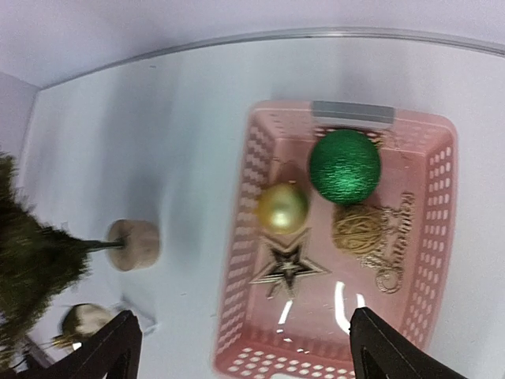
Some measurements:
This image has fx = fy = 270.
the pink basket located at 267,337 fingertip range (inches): 10.1
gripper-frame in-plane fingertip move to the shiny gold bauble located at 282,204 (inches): right 1.6, down 2.0
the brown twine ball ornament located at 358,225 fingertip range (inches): 7.4
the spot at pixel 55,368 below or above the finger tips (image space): below
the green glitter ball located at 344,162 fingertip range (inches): 7.3
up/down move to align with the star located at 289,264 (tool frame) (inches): down 5.1
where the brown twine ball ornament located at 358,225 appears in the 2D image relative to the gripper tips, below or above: above
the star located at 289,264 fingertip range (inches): 8.9
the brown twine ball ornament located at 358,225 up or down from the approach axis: down
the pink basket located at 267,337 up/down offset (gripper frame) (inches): down 8.5
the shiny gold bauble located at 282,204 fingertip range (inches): 7.7
